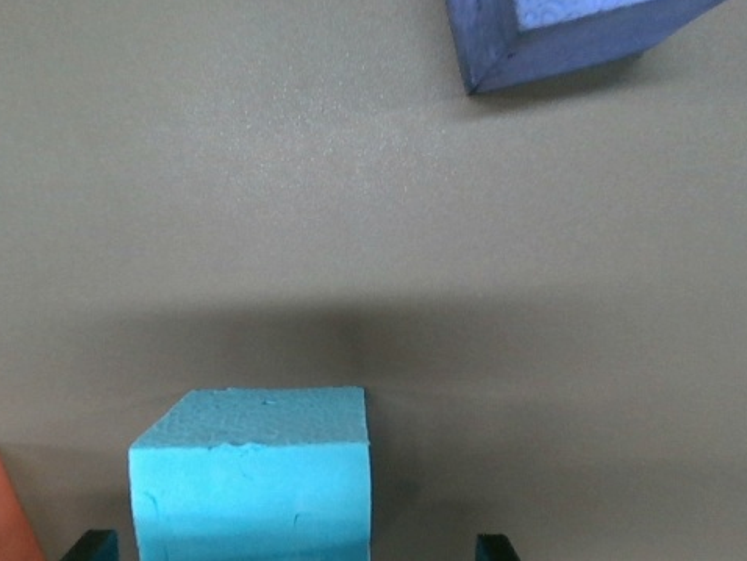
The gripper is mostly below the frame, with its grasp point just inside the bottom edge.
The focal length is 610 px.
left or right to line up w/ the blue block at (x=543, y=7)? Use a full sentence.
The side of the gripper that the blue block at (x=543, y=7) is on is the right.
